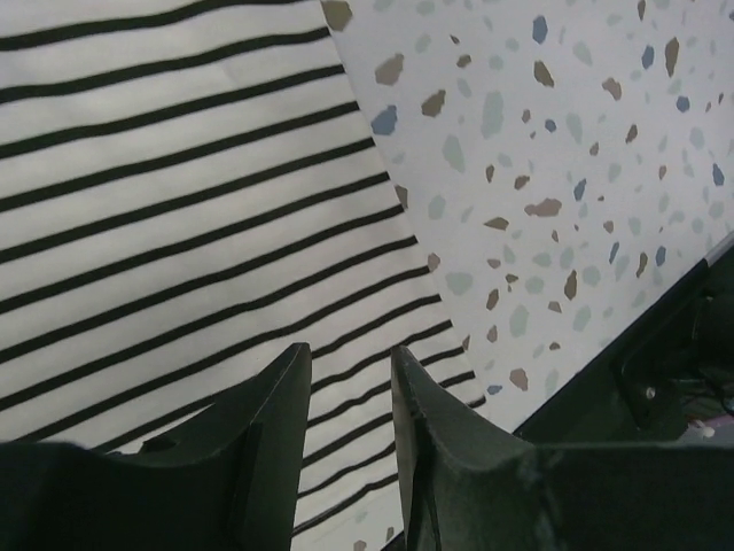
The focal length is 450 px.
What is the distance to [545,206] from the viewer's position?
0.289 meters

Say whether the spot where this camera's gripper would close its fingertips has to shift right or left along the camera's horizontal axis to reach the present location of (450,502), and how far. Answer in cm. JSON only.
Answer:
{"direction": "right", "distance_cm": 1.7}

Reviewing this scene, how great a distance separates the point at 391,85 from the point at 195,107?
9.9 centimetres

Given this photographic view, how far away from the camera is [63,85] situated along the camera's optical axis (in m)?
0.177

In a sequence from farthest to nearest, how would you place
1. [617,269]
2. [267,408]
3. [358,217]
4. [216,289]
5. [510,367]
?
[617,269] → [510,367] → [358,217] → [216,289] → [267,408]

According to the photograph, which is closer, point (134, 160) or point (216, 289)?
point (134, 160)

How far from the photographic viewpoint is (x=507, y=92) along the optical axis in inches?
10.46

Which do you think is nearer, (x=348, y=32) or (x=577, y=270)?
(x=348, y=32)

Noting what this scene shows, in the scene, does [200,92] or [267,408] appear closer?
[267,408]

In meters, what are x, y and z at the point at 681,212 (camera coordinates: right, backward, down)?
(0.242, -0.348, -0.052)

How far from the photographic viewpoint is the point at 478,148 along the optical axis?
0.862 ft

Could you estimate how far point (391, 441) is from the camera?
0.266 m

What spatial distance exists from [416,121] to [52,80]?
16.6 centimetres

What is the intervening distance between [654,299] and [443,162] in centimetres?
22.1

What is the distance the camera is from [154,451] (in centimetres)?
6.6

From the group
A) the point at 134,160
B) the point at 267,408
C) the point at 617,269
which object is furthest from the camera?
the point at 617,269

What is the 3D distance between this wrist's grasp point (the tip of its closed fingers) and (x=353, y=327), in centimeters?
9.7

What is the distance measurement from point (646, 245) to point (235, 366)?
0.306 metres

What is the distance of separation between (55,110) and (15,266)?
0.065m

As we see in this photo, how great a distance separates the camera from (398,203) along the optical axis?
0.246 m

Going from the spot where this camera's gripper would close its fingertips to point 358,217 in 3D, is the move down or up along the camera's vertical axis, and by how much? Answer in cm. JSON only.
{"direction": "up", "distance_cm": 5.7}

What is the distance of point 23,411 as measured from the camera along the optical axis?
0.614ft

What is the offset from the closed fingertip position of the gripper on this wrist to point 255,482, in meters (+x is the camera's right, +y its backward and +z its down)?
(-0.012, 0.074, 0.010)

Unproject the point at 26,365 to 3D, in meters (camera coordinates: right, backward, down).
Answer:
(-0.146, -0.185, 0.036)

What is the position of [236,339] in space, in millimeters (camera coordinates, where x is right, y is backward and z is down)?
(-68, -220, 30)

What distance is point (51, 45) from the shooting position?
0.571 ft

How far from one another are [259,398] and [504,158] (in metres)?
0.226
